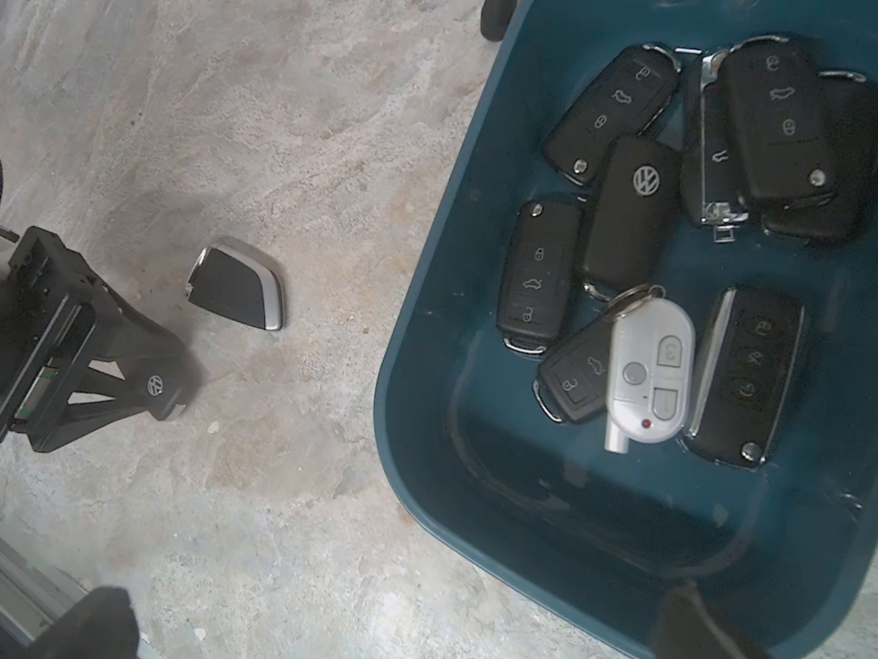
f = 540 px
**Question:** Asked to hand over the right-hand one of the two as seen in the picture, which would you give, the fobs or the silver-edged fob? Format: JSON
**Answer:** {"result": "the fobs"}

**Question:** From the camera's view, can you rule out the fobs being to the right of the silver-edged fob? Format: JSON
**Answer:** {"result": "no"}

